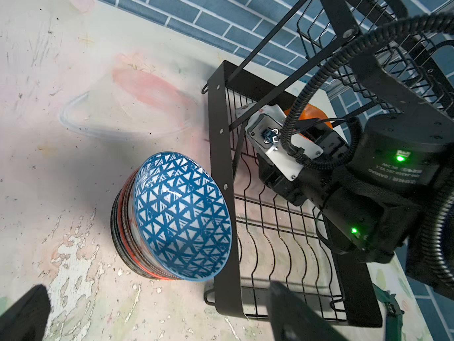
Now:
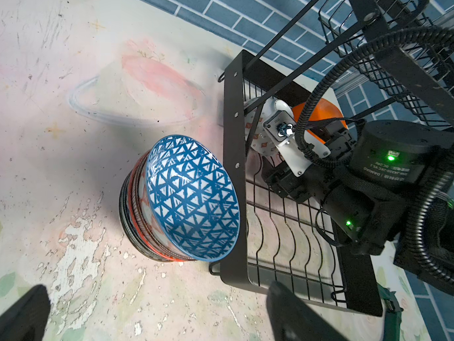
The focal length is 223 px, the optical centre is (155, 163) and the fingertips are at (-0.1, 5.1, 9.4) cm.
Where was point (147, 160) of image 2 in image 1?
[136, 179]
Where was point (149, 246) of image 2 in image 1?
[141, 266]
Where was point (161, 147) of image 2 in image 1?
[150, 165]
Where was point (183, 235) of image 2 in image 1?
[175, 252]
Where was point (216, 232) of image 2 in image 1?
[209, 248]
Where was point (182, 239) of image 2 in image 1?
[174, 257]
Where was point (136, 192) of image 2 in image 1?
[125, 213]
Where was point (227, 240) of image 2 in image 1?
[219, 256]
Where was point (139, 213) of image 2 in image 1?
[129, 233]
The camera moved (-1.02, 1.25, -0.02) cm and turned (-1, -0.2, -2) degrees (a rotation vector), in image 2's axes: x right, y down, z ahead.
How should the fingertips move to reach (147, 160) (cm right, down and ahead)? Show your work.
Same point in image 1: (136, 179)
Lens distortion: small
With the camera's turn undone = (136, 179) rotated by (1, 0.2, 2) degrees = (136, 174)
Shift in y = 174 − 160 = 14 px
Pixels from centre = 174 − 163 = 11 px
Depth = (focal length × move down − pixels from centre × move ahead) ÷ shift = (223 × 1.25 − 11 × (-0.02)) ÷ 14 = (278.75 − (-0.22)) ÷ 14 = 278.97 ÷ 14 = 19.9 cm
Right of the camera = (x − centre x) × depth ÷ focal length = (147 − 155) × 19.9 ÷ 223 = -0.7 cm
Down from the camera = (y − centre y) × depth ÷ focal length = (160 − 163) × 19.9 ÷ 223 = -0.3 cm
Offset = (right, down, depth) − fingertips = (-0.7, -0.3, 19.9) − (-0.1, 5.1, 9.4) = (-0.6, -5.4, 10.5) cm
Between the fingers? no
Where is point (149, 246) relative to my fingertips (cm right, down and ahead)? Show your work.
Same point in image 1: (141, 266)
Lens distortion: small, but non-square pixels can throw off triangulation
Depth ≈ 20.9 cm
Right of the camera ≈ -0.6 cm
Down from the camera ≈ 7.2 cm
Offset = (right, down, depth) − fingertips = (-0.6, 7.2, 20.9) − (-0.1, 5.1, 9.4) = (-0.5, 2.1, 11.5) cm
Between the fingers? no
